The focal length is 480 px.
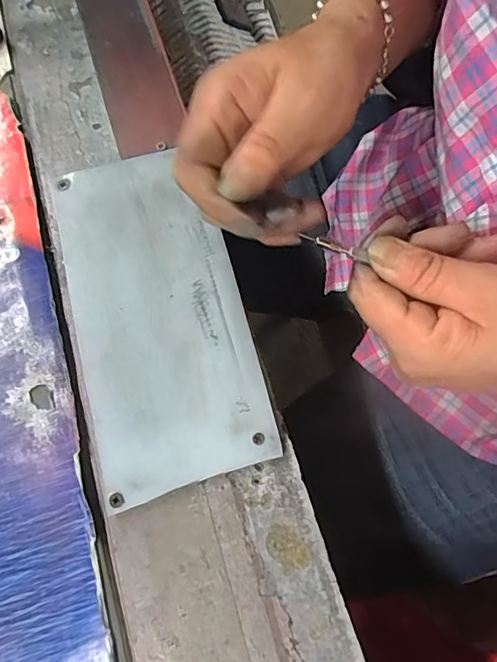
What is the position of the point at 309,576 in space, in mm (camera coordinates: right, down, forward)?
(30, 121, 235)

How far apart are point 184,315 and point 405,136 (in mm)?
230

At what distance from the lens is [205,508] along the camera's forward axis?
0.246 meters

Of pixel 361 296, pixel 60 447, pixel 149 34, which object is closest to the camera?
pixel 361 296

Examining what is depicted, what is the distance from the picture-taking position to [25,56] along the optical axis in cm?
33.7

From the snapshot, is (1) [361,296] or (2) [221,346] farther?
(2) [221,346]

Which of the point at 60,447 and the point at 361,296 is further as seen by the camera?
the point at 60,447

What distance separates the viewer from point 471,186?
264mm

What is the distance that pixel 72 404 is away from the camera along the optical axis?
0.846 feet

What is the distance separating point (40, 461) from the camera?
252 millimetres

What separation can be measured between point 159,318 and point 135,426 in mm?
61

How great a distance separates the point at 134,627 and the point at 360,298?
7.57 inches

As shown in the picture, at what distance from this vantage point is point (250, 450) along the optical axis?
24.7cm

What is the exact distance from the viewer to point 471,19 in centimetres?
23.9

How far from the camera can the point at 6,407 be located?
0.261m

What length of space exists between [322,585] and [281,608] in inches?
0.89

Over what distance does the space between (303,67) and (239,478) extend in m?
0.200

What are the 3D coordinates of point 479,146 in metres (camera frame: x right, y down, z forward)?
(0.121, -0.096, 0.255)

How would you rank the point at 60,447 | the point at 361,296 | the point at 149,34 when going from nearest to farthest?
the point at 361,296 → the point at 60,447 → the point at 149,34

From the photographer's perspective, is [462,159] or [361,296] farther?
[462,159]

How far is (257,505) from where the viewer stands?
0.246m

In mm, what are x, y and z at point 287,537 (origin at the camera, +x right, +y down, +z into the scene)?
(19, 105, 242)

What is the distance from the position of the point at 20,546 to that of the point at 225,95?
0.239 m
